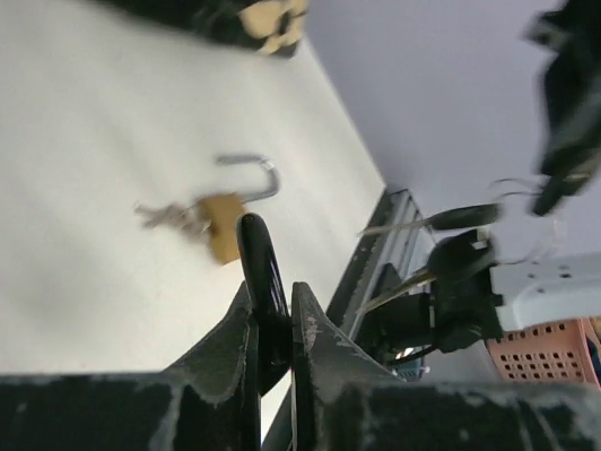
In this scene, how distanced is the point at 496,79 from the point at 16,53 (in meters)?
0.61

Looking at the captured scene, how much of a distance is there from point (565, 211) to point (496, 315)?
0.36 m

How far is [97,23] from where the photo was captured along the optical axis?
0.34m

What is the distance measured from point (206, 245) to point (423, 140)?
0.49m

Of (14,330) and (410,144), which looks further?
(410,144)

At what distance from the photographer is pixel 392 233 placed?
68.3 centimetres

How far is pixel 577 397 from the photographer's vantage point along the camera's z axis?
0.110 ft

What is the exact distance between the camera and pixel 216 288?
0.36 m

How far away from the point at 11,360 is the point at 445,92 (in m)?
0.65

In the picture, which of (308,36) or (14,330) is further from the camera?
(308,36)

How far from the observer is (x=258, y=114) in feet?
1.60

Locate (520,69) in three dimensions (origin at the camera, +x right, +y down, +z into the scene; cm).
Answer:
(31.0, -22.0, 63.2)

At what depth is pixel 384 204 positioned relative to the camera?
0.72m

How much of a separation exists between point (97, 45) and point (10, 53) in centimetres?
7.2

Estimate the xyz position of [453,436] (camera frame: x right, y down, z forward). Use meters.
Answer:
(0.011, 0.015, 0.031)

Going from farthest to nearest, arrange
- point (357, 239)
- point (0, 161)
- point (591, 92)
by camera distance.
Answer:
point (357, 239) > point (0, 161) > point (591, 92)

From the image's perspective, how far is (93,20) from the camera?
0.34m

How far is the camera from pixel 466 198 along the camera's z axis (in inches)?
29.99

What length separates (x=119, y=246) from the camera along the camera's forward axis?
297 millimetres

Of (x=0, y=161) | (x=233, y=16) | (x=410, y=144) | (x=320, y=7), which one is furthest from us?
(x=410, y=144)

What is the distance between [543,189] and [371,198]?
507mm

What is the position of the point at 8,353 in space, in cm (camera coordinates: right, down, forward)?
(-15.4, 6.7, 22.4)

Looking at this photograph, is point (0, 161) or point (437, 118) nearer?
point (0, 161)
